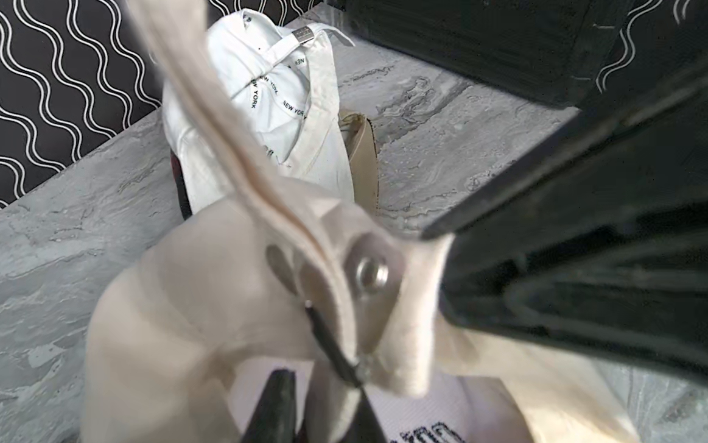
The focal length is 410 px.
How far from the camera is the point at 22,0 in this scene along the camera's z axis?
402mm

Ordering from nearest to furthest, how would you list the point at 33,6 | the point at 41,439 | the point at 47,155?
the point at 41,439 → the point at 33,6 → the point at 47,155

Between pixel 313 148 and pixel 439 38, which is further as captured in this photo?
pixel 439 38

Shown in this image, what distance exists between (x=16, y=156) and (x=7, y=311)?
0.641 feet

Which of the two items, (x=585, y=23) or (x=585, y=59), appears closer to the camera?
(x=585, y=23)

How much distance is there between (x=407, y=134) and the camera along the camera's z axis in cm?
54.9

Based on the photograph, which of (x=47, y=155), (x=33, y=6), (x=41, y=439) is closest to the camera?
(x=41, y=439)

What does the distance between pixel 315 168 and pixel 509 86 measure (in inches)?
12.97

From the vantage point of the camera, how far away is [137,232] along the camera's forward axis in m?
0.464

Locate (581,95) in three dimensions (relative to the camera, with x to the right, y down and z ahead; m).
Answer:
(0.290, -0.155, 0.538)

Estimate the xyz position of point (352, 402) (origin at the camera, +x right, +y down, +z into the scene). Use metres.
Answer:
(-0.001, 0.033, 0.087)

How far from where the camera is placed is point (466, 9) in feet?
1.719

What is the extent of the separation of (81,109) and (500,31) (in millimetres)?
572

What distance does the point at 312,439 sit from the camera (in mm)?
91

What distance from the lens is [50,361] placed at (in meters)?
0.389

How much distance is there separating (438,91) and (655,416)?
0.409 metres

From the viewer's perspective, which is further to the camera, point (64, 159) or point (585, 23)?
point (64, 159)

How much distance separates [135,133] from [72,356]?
292 millimetres

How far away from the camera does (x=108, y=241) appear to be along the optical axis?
458mm

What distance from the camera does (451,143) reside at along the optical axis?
1.768ft

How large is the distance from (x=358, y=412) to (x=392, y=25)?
2.030ft

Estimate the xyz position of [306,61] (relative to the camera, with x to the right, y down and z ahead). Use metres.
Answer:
(-0.053, -0.165, 0.425)

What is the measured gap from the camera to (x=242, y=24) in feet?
1.269
